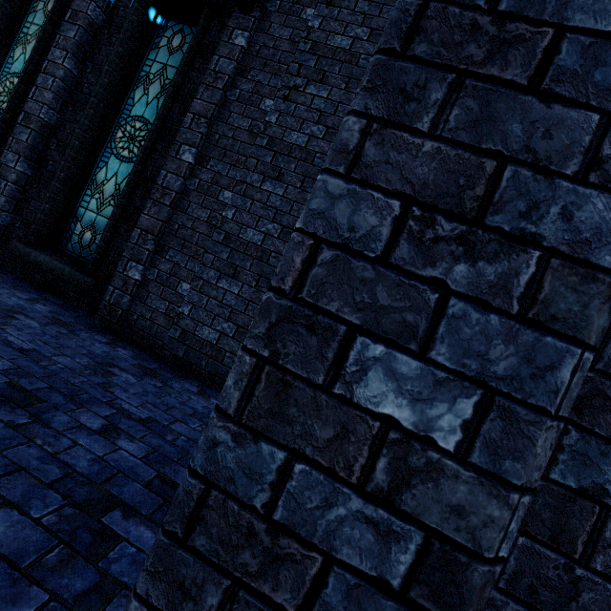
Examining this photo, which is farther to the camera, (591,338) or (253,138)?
(253,138)

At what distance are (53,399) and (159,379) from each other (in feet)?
4.22

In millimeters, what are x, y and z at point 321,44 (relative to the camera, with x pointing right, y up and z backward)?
(231, 3836, -4488)

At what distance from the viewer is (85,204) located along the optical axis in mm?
5480

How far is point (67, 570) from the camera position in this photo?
4.55ft

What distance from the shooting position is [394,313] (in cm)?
80

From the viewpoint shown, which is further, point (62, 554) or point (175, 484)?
point (175, 484)

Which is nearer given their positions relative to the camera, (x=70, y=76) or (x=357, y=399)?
(x=357, y=399)

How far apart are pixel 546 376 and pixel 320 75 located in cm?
513

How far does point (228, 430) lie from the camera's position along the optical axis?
2.79 ft

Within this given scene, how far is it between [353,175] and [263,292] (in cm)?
353

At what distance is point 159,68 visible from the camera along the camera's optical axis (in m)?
5.46

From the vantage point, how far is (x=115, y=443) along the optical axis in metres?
2.33

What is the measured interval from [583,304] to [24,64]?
942 cm

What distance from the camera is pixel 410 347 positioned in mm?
788

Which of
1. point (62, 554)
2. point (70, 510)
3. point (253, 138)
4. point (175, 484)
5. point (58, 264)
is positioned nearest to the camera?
point (62, 554)

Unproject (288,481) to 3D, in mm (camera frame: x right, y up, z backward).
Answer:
(-44, -467, -811)

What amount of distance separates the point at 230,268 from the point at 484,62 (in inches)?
155

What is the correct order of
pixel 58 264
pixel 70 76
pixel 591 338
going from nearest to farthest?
pixel 591 338
pixel 58 264
pixel 70 76

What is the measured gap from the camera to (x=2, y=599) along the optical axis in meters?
1.20

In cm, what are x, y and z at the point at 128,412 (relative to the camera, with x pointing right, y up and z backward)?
(-161, -98, -278)

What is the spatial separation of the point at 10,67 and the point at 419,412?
9518mm

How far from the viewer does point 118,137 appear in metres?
5.48
